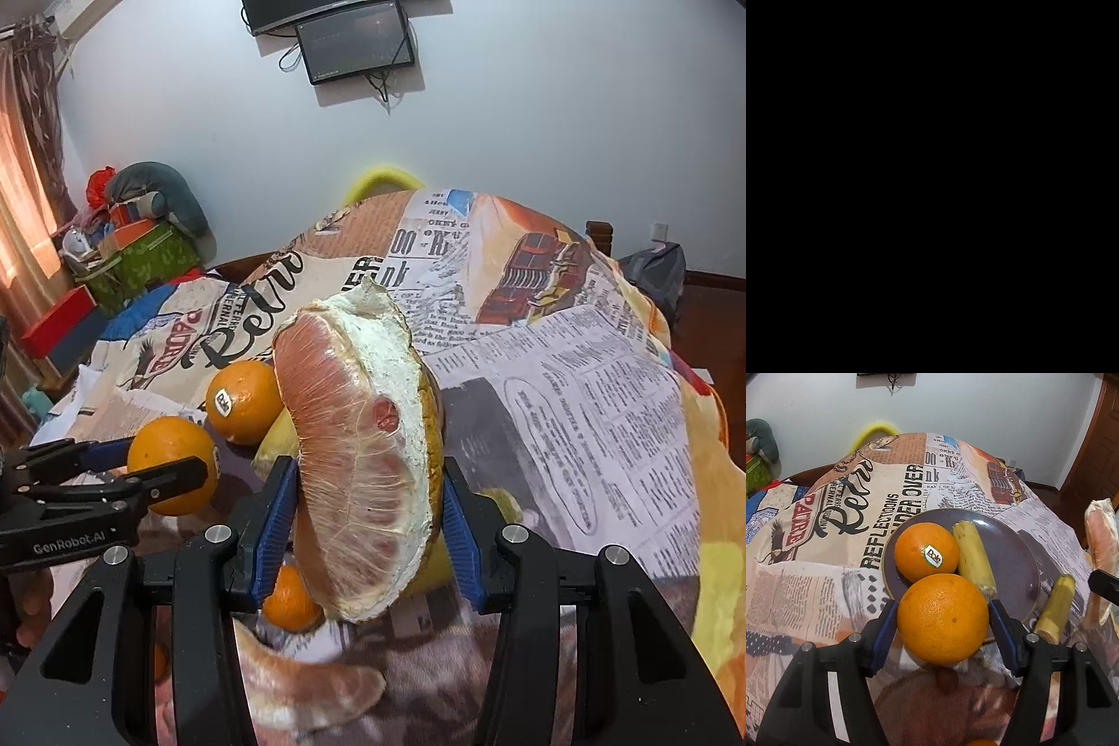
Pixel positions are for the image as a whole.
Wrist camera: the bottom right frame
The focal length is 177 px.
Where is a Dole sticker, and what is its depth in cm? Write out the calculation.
Pixel: (925, 552)
Edges: (923, 546), (940, 564)
Apparent size = √((940 - 923)² + (564 - 546)²) = 25 px
Real size ≈ 2.2 cm
Depth = focal length × real size / apparent size = 177 × 2.2 / 25 = 15.6 cm
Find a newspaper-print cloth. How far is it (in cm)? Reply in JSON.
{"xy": [801, 574], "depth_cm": 15.7}
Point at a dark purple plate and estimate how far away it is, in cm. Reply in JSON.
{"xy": [1016, 560], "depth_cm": 22.8}
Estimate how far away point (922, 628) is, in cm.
9.1
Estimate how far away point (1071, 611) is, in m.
0.195
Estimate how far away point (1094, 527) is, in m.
0.095
